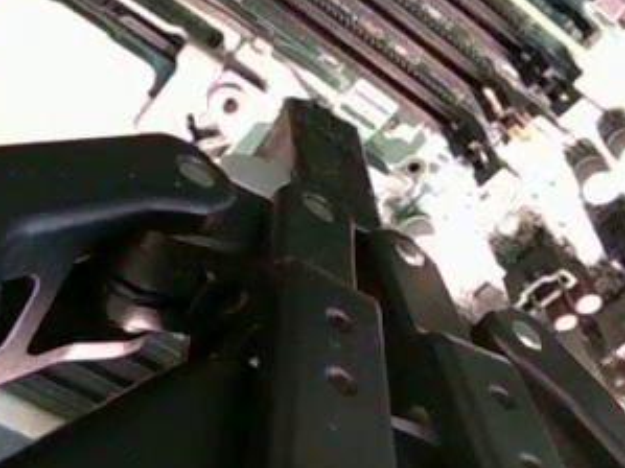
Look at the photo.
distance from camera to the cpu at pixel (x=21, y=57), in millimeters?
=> 159
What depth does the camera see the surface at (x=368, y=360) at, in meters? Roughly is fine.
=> 0.09
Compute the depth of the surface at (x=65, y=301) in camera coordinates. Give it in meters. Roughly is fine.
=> 0.11
